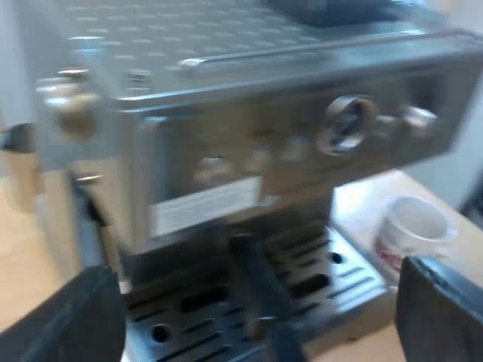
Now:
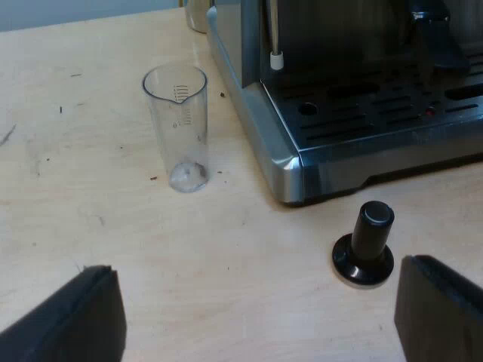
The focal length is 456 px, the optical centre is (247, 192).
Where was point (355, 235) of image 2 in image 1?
out of view
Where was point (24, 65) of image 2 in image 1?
out of view
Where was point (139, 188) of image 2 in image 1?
out of view
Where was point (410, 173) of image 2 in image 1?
out of view
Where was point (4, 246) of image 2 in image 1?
out of view
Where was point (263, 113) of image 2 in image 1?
hidden
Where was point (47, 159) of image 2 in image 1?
out of view
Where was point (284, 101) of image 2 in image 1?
[135, 325]
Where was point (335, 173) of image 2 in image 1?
out of view
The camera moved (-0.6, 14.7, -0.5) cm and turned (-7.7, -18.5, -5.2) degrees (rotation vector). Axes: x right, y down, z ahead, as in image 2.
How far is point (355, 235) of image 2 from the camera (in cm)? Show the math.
In image 1: out of view, so can't triangulate
Depth by eye ≈ 35.3 cm
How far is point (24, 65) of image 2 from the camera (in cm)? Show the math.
In image 1: out of view, so can't triangulate
Depth by eye ≈ 58.2 cm
